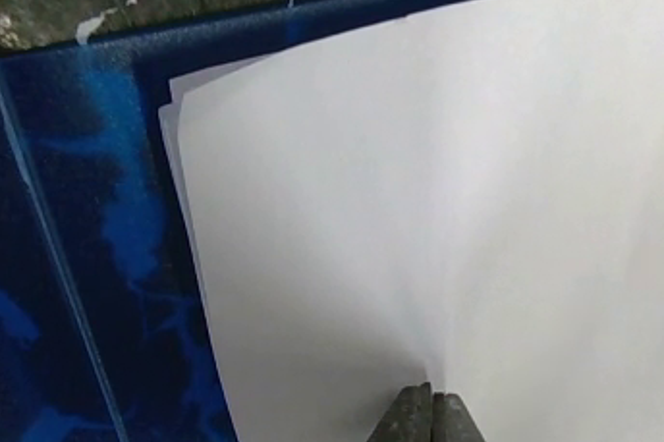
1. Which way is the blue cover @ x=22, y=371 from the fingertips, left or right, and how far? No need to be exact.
5cm to the left
